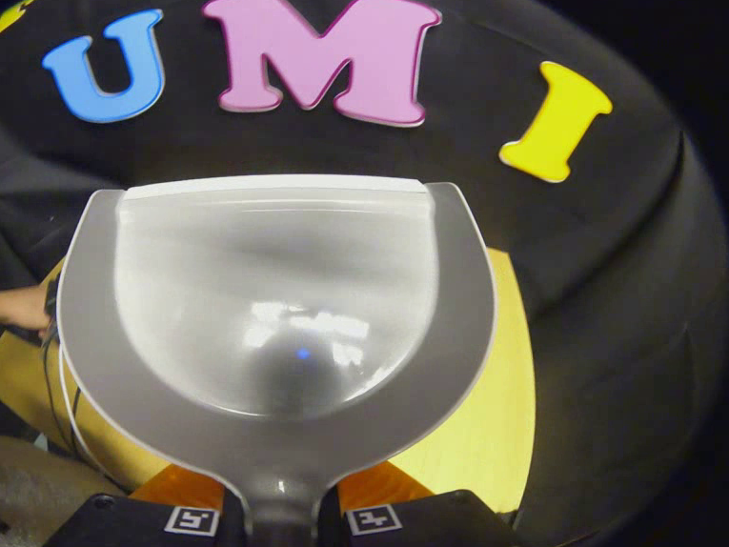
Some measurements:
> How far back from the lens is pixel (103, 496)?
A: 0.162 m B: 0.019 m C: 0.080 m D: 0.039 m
D: 0.039 m
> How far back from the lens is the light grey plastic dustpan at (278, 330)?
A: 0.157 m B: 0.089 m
A: 0.157 m
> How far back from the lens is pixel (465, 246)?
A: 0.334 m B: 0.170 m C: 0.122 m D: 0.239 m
B: 0.170 m
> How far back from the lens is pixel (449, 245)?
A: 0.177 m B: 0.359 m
A: 0.177 m
